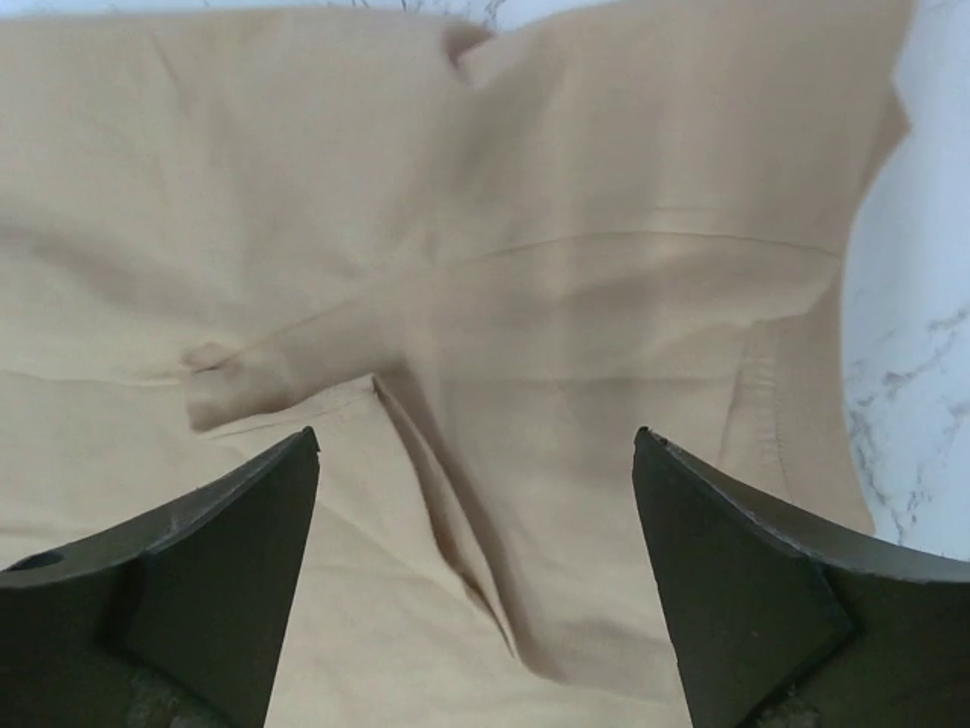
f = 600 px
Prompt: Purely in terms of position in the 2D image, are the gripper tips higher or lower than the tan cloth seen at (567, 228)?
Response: lower

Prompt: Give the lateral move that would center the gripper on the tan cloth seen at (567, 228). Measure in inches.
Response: 1.3 inches right

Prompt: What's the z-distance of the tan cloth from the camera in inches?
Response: around 8.6 inches

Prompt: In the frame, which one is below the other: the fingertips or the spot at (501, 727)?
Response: the spot at (501, 727)

